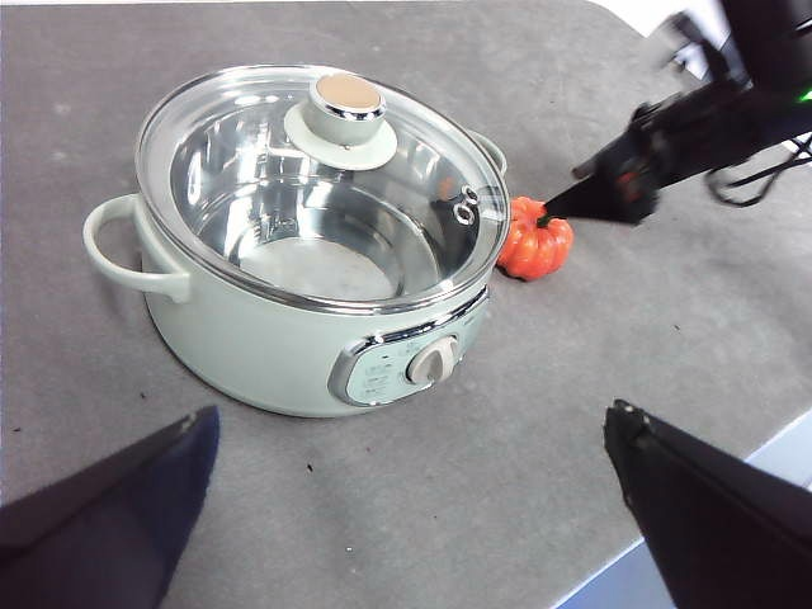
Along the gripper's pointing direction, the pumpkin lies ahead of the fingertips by 16 inches.
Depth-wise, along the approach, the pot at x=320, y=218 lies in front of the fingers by 15 inches.
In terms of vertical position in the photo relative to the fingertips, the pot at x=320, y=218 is further up.
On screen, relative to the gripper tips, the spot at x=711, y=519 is lower.
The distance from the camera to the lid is 19 inches.
